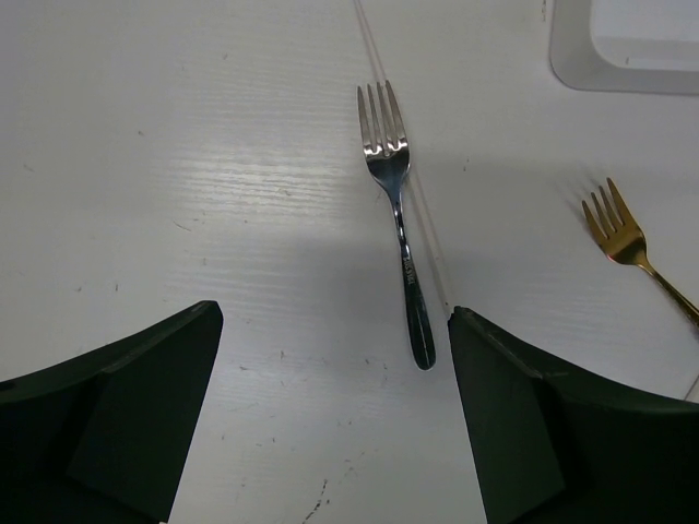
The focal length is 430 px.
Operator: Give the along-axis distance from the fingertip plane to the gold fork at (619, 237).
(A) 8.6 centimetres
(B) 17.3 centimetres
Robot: (A)
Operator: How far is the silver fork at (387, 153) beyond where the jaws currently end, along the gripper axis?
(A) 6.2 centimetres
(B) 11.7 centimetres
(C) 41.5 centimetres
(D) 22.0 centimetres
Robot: (B)
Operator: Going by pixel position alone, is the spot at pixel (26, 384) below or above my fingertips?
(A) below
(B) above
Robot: (A)
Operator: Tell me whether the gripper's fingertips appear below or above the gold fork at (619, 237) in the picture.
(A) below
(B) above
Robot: (A)
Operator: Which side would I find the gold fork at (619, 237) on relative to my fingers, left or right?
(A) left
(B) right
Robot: (B)
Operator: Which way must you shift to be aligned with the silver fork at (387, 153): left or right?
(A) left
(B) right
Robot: (B)
